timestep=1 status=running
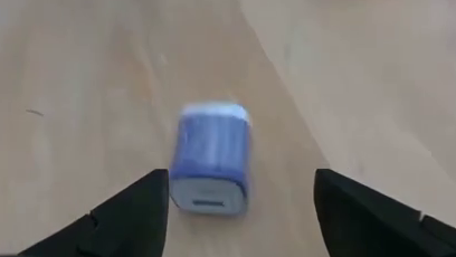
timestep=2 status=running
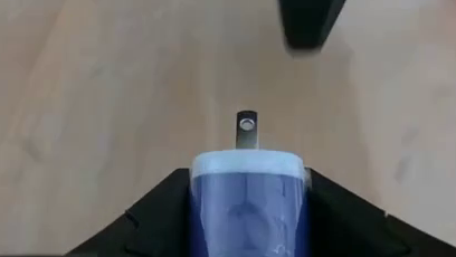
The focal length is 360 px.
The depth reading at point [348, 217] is 74 millimetres.
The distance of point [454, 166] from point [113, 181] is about 147 millimetres.
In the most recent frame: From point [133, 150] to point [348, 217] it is 80 millimetres.
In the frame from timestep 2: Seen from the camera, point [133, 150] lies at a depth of 129 millimetres.
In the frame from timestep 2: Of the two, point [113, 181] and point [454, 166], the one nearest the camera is point [113, 181].
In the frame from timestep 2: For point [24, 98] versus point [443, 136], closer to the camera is point [24, 98].
